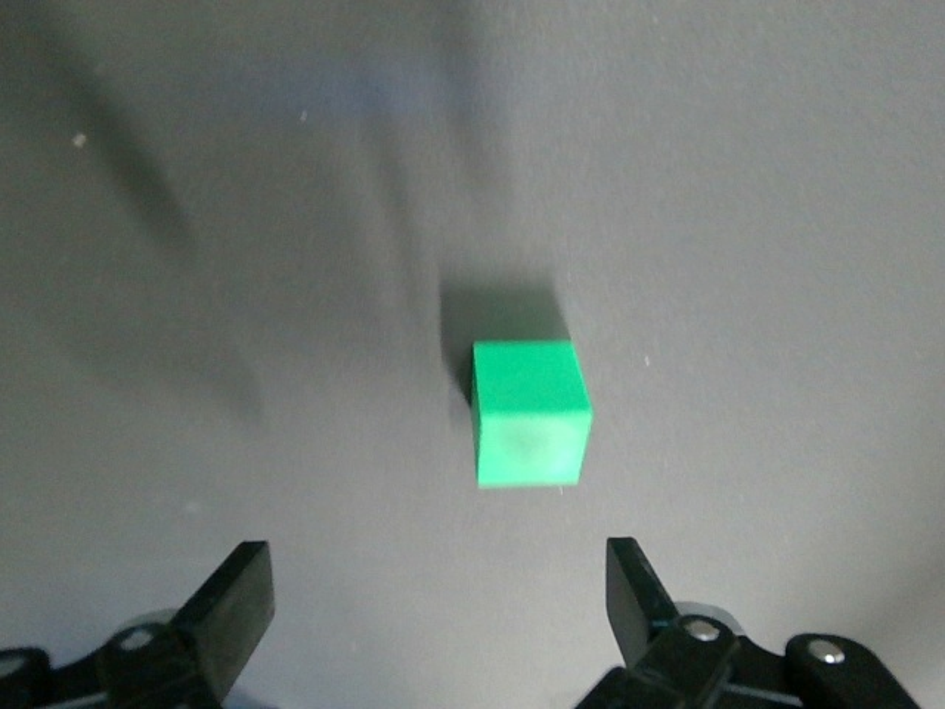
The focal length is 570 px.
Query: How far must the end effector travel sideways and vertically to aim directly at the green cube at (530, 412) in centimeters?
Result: 2.7 cm to the right, 4.6 cm up
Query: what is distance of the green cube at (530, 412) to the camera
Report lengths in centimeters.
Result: 17.3 cm
